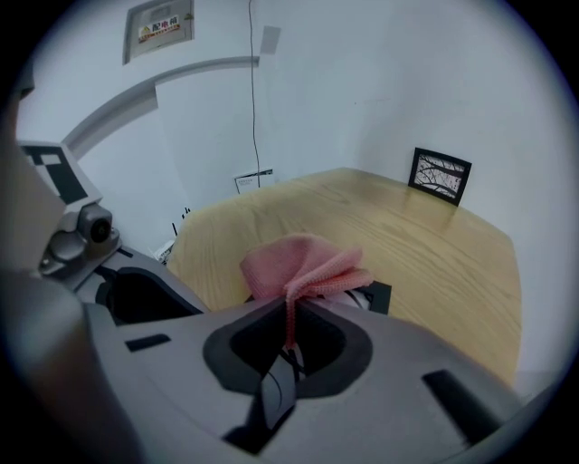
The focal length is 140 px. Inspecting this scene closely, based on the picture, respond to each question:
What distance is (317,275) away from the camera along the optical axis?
102mm

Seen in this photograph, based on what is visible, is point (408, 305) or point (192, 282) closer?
point (408, 305)

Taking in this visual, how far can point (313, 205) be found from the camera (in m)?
0.27

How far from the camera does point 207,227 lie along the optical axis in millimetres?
259

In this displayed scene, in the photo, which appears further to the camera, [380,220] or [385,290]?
[380,220]

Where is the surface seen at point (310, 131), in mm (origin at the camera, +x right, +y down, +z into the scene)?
(105, -493, 606)

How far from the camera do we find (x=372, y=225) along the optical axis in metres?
0.20

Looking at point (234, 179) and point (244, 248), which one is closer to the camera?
point (244, 248)

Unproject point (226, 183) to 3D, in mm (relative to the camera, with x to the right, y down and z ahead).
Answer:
(-451, -321, 893)

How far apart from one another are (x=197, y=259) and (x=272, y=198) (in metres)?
0.22

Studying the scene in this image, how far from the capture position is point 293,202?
294 millimetres

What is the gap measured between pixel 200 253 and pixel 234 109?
0.96m

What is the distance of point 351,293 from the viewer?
0.393ft

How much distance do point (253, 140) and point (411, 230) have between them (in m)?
0.99

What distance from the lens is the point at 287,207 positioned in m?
0.28

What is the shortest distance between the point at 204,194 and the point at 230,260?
91.2cm

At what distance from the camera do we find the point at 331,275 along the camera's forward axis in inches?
4.13
